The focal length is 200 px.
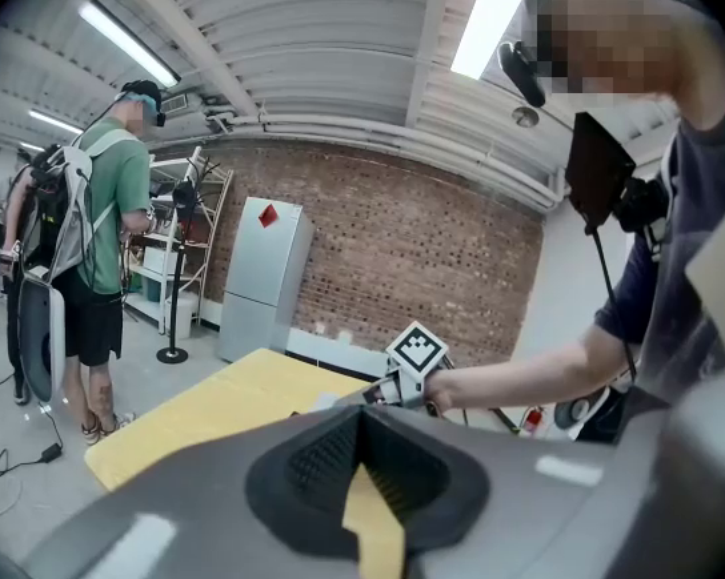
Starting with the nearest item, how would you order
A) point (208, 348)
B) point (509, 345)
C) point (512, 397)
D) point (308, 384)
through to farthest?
point (512, 397)
point (308, 384)
point (208, 348)
point (509, 345)

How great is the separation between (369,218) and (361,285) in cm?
70.8

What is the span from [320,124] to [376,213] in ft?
3.601

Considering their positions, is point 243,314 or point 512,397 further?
point 243,314

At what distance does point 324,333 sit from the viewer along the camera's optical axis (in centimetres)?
212.9

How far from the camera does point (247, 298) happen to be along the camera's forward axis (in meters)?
1.531

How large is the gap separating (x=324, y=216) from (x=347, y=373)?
68.45 inches

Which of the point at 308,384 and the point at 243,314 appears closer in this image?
the point at 308,384

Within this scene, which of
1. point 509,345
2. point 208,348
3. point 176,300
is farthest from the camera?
point 509,345

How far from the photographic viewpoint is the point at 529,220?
6.539 feet

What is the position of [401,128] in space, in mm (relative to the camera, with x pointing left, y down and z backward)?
(-362, -1471, -1570)

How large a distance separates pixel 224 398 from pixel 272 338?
1323mm

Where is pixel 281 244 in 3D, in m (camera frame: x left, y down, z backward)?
(0.632, -0.365, -1.510)

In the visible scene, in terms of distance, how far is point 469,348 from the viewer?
2072 millimetres

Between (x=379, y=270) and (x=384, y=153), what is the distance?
1.330 m

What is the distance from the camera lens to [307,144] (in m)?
2.066

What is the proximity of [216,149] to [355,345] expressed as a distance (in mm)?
3200

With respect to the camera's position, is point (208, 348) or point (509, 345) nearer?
point (208, 348)

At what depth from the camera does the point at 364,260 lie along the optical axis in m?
2.088

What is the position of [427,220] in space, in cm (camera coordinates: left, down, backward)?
(-68.2, -73.9, -204.7)

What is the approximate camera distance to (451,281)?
2.058 meters

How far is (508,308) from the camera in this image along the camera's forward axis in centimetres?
203.9

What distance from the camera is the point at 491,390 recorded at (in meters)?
0.235
